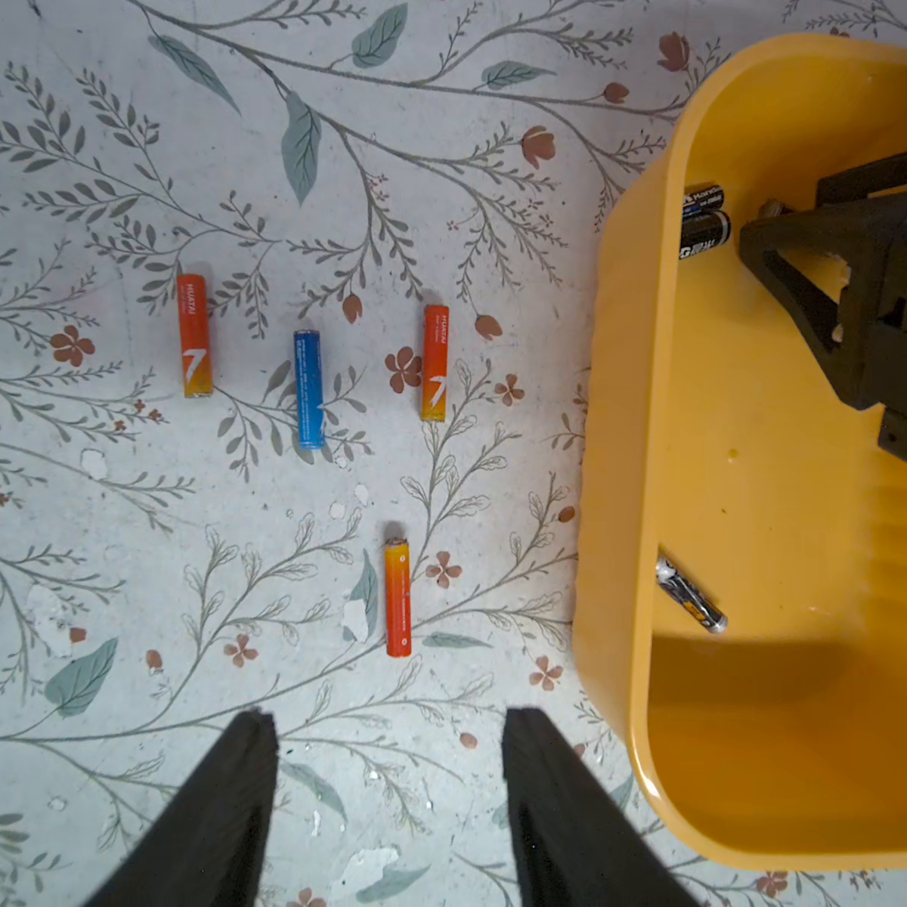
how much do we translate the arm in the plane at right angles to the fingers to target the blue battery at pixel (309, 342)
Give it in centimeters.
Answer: Left by 3.7 centimetres, then up by 3.4 centimetres
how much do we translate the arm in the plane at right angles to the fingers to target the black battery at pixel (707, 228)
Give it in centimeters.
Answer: Right by 12.6 centimetres, then up by 6.9 centimetres
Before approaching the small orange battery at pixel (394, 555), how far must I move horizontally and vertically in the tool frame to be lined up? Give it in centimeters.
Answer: Left by 0.4 centimetres, then down by 3.9 centimetres
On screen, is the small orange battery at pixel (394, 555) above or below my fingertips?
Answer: Above
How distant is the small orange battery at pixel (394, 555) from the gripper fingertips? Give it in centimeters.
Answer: 10.8 centimetres
